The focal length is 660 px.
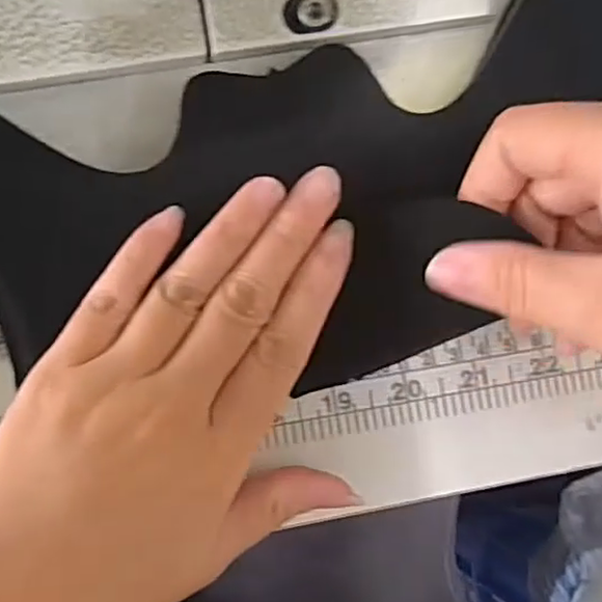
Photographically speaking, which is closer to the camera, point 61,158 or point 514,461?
point 61,158

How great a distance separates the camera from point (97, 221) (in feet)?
0.672

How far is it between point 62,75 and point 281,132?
7.2 centimetres

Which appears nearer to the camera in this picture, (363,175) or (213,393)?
(213,393)

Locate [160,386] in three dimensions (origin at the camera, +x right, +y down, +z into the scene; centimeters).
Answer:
(-4.0, 2.4, 18.0)

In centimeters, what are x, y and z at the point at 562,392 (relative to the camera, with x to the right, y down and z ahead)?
(9.2, 3.3, 24.2)

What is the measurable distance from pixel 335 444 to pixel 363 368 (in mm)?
28

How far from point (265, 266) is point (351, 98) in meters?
0.067

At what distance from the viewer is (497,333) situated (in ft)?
0.787

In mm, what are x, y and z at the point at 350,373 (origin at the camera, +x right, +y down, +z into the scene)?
(16, 25, 226)

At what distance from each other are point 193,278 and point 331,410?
69 mm

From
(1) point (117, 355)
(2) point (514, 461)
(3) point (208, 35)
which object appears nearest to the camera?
(1) point (117, 355)

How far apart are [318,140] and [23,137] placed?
0.311ft

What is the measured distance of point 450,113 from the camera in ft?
0.746

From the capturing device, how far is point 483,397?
0.778 ft

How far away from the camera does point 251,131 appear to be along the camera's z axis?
221mm

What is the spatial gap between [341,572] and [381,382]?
0.168 meters

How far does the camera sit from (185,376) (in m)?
0.183

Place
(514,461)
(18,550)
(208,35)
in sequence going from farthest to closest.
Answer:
(514,461) → (208,35) → (18,550)

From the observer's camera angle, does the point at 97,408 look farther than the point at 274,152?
No

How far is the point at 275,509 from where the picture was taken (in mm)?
202

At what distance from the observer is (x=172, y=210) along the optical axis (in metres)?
0.201

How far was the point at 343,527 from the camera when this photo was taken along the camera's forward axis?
352 mm
